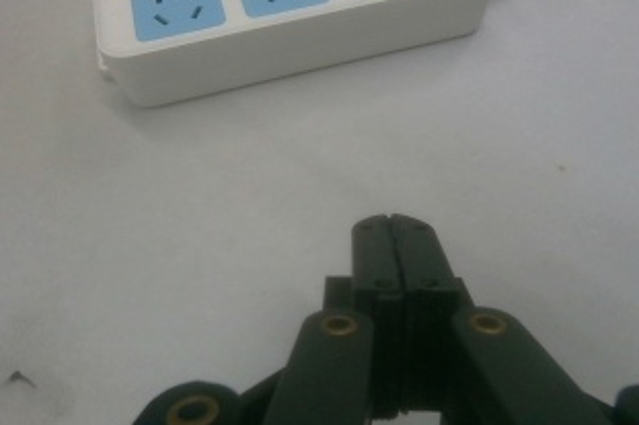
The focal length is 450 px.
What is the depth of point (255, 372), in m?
0.138
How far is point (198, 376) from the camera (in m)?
0.137
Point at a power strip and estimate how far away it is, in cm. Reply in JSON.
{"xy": [202, 33], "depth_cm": 16.8}
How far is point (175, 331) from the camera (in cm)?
14.4
